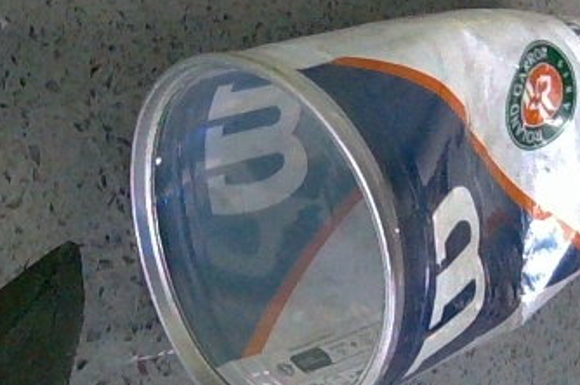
the can forward distance from tips along the tool axis (metres) = 0.019
lateral move to align with the can (metres; count right as positive) = +0.009
